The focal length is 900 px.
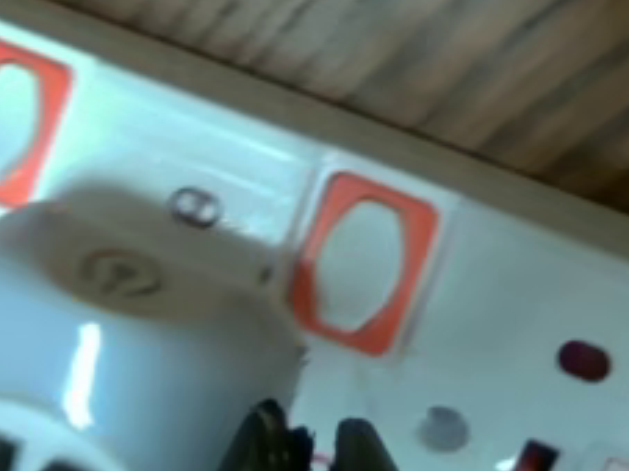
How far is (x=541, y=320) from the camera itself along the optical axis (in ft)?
0.383

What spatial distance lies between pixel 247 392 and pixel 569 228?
0.156ft

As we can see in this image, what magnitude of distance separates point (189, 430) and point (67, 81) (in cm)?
5.3

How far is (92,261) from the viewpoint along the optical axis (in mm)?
104

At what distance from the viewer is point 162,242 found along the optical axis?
0.114 meters

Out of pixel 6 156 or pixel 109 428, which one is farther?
pixel 6 156

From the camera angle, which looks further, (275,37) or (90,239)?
(275,37)

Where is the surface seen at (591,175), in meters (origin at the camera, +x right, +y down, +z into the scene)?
(0.041, -0.009, 0.130)

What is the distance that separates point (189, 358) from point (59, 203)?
1.55 inches

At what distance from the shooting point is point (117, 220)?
0.118 m

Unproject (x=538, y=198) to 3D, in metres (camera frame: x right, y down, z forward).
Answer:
(0.031, -0.005, 0.125)

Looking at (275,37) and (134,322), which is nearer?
(134,322)

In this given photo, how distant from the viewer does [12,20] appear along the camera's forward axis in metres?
0.127

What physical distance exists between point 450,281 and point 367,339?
0.044 feet

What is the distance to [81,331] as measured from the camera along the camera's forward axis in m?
0.096

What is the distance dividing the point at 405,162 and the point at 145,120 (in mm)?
36

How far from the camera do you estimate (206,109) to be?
12.1 cm

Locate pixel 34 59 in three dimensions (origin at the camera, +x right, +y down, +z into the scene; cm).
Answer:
(-3.9, -2.5, 12.4)

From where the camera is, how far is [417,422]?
0.404 feet

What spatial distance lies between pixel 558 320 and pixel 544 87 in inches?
1.33

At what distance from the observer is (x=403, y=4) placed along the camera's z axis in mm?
128
